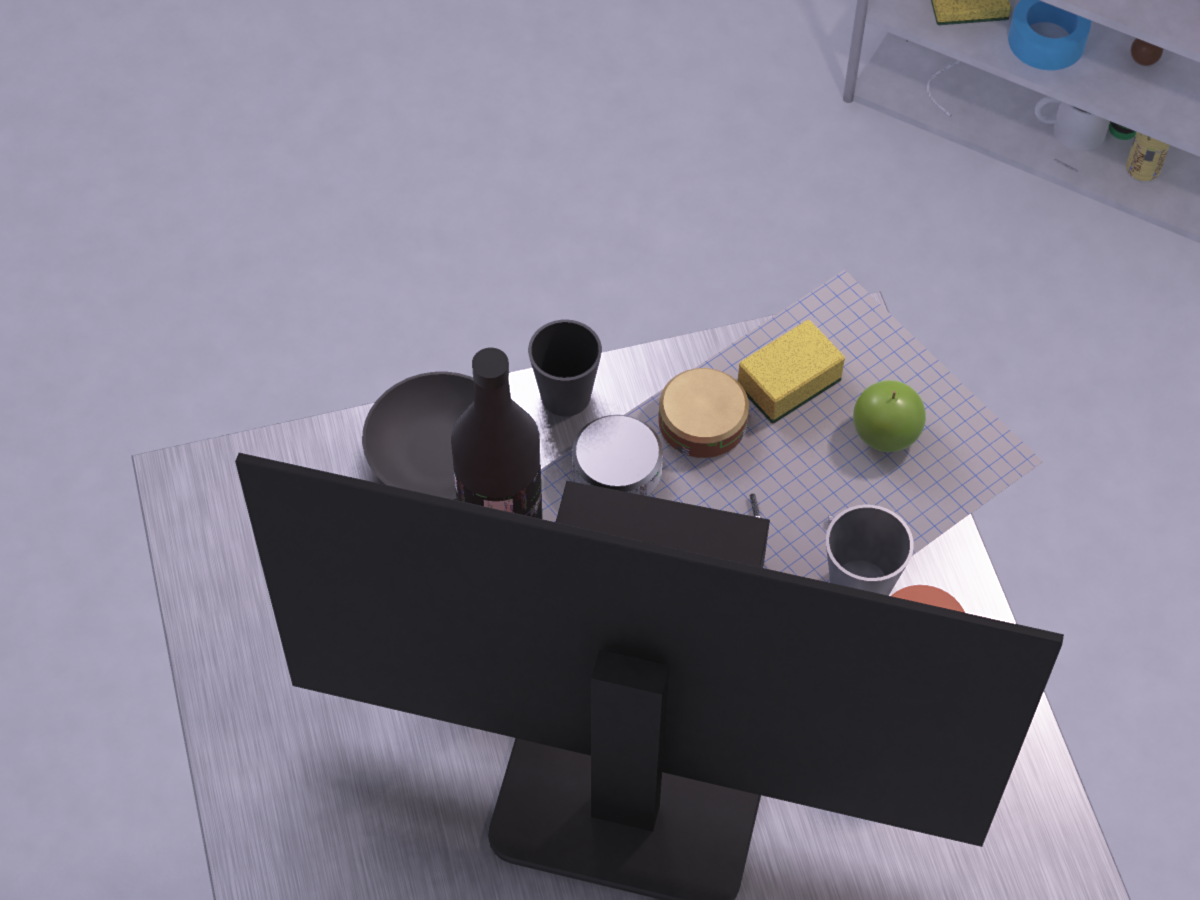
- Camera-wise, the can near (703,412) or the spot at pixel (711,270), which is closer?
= can near (703,412)
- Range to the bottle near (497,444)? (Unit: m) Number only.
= 1.88
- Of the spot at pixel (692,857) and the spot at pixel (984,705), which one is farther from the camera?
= spot at pixel (692,857)
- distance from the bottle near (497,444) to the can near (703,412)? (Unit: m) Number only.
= 0.30
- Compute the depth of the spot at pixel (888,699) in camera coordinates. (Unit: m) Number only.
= 1.66
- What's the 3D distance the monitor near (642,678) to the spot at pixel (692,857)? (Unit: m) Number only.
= 0.28
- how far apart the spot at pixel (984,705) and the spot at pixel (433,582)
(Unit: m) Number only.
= 0.42
